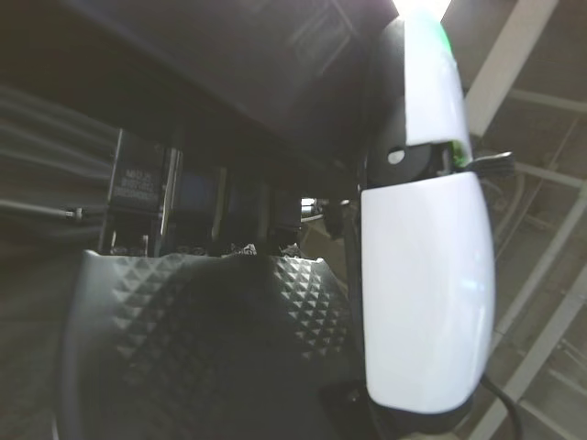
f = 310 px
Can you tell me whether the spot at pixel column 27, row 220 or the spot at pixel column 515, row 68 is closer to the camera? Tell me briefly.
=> Closer: the spot at pixel column 27, row 220
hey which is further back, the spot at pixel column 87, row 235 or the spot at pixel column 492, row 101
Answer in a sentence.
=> I think the spot at pixel column 492, row 101.
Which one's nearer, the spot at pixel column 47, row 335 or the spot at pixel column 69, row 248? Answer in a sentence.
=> The spot at pixel column 47, row 335 is closest.
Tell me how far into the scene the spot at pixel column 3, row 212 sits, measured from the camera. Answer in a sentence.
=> I'd say 45.5 cm.
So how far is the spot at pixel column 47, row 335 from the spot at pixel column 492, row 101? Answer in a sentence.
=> That's roughly 220.8 cm.
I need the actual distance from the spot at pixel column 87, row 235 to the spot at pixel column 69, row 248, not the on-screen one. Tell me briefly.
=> Straight line: 4.6 cm.
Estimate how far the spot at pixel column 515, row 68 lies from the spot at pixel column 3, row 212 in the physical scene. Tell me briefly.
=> Roughly 231.8 cm in a straight line.
